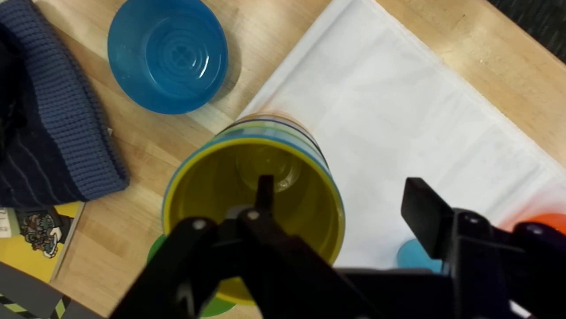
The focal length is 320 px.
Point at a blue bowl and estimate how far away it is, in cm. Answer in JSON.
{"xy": [168, 47], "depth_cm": 36.5}
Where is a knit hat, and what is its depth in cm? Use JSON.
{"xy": [62, 166], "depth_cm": 36.8}
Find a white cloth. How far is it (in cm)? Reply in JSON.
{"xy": [401, 122], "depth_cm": 37.5}
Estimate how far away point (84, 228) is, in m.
0.43
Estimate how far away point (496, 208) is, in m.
0.39
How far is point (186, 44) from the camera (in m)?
0.36
